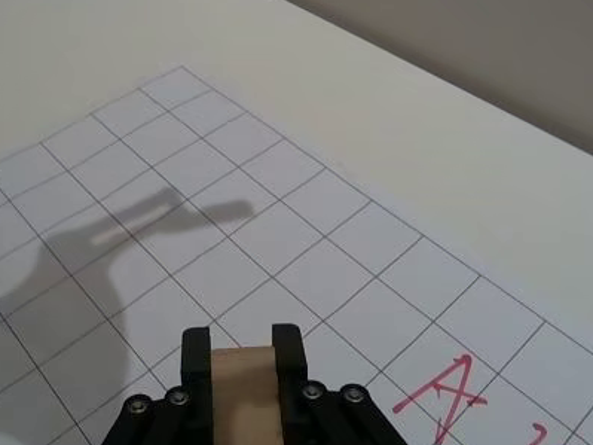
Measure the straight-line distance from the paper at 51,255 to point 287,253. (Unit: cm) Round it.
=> about 10 cm
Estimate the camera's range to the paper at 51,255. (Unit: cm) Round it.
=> about 25 cm
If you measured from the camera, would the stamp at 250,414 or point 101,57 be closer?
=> the stamp at 250,414
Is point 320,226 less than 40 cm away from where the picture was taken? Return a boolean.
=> true
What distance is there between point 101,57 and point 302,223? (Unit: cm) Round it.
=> about 18 cm
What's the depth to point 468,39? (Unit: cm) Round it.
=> about 33 cm
